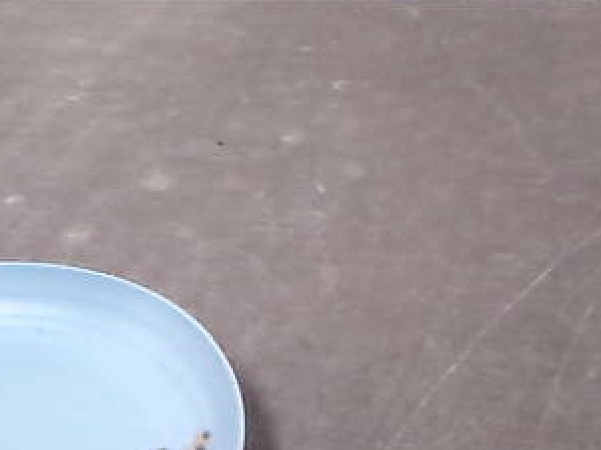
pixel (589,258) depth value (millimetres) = 407
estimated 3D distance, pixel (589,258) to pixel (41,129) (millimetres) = 314
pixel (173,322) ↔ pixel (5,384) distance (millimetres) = 68
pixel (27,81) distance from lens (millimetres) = 602
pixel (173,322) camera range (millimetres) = 326
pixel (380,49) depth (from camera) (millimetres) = 643
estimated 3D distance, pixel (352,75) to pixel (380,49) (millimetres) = 52
